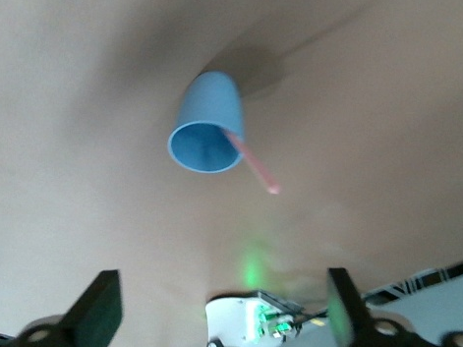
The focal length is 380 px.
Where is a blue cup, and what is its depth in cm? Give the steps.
Pixel: (199, 144)
Opposite edges: (195, 171), (231, 79)
Apparent size = √((231 - 195)² + (171 - 79)²) = 99 px
Actual size ≈ 11.6 cm
Distance from the camera = focal length × actual size / apparent size = 380 × 11.6 / 99 = 44.5 cm
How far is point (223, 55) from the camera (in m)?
0.436
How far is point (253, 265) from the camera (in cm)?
78.4
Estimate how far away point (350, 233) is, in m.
0.697
